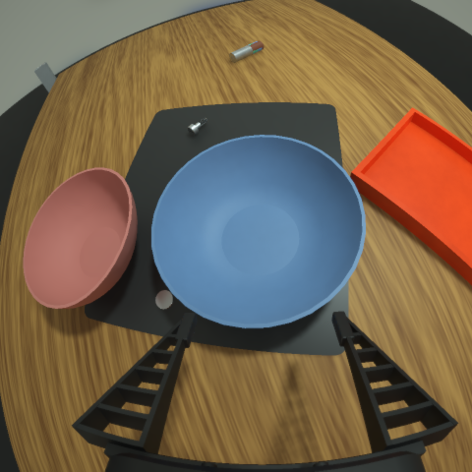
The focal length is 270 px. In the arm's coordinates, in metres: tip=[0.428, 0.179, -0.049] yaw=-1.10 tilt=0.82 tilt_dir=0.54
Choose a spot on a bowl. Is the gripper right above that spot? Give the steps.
Bowl: at (258, 231)
Spot straight below the gripper: (267, 323)
Offset right in the image ≈ -0.011 m
Offset up in the image ≈ 0.093 m
Image right, in the arm's axes = (cos(yaw), sin(yaw)) = (cos(-1.10), sin(-1.10)) = (0.454, -0.891)
Image up, in the arm's axes = (-sin(yaw), cos(yaw)) = (0.891, 0.454)
Move = offset right × image right + offset up × image up = -0.011 × (0.454, -0.891) + 0.093 × (0.891, 0.454) = (0.078, 0.052) m
Target = tip + move = (0.428, 0.179) + (0.078, 0.052) = (0.506, 0.231) m
Distance to move = √(0.078² + 0.052²) = 0.094 m
Lined up (within 0.02 m)? 0.094 ≥ 0.02, so no
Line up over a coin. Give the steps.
Coin: at (164, 299)
Spot straight below the gripper: (267, 323)
Offset right in the image ≈ -0.102 m
Offset up in the image ≈ 0.026 m
Image right, in the arm's axes = (cos(yaw), sin(yaw)) = (cos(-1.10), sin(-1.10)) = (0.454, -0.891)
Image up, in the arm's axes = (-sin(yaw), cos(yaw)) = (0.891, 0.454)
Move = offset right × image right + offset up × image up = -0.102 × (0.454, -0.891) + 0.026 × (0.891, 0.454) = (-0.023, 0.103) m
Target = tip + move = (0.428, 0.179) + (-0.023, 0.103) = (0.405, 0.282) m
Distance to move = √((-0.023)² + 0.103²) = 0.106 m
Lined up before moving (within 0.02 m)? 0.106 ≥ 0.02, so no
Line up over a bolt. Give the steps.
Bolt: at (194, 129)
Spot straight below the gripper: (267, 323)
Offset right in the image ≈ -0.094 m
Offset up in the image ≈ 0.244 m
Image right, in the arm's axes = (cos(yaw), sin(yaw)) = (cos(-1.10), sin(-1.10)) = (0.454, -0.891)
Image up, in the arm's axes = (-sin(yaw), cos(yaw)) = (0.891, 0.454)
Move = offset right × image right + offset up × image up = -0.094 × (0.454, -0.891) + 0.244 × (0.891, 0.454) = (0.175, 0.195) m
Target = tip + move = (0.428, 0.179) + (0.175, 0.195) = (0.603, 0.374) m
Distance to move = √(0.175² + 0.195²) = 0.262 m
Lined up before moving (within 0.02 m)? 0.262 ≥ 0.02, so no
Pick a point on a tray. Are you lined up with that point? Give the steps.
Tray: at (449, 202)
Spot straight below the gripper: (267, 323)
Offset right in the image ≈ 0.215 m
Offset up in the image ≈ 0.123 m
Image right, in the arm's axes = (cos(yaw), sin(yaw)) = (cos(-1.10), sin(-1.10)) = (0.454, -0.891)
Image up, in the arm's axes = (-sin(yaw), cos(yaw)) = (0.891, 0.454)
Move = offset right × image right + offset up × image up = 0.215 × (0.454, -0.891) + 0.123 × (0.891, 0.454) = (0.207, -0.136) m
Target = tip + move = (0.428, 0.179) + (0.207, -0.136) = (0.635, 0.043) m
Distance to move = √(0.207² + (-0.136)²) = 0.248 m
Lined up (within 0.02 m)? 0.248 ≥ 0.02, so no
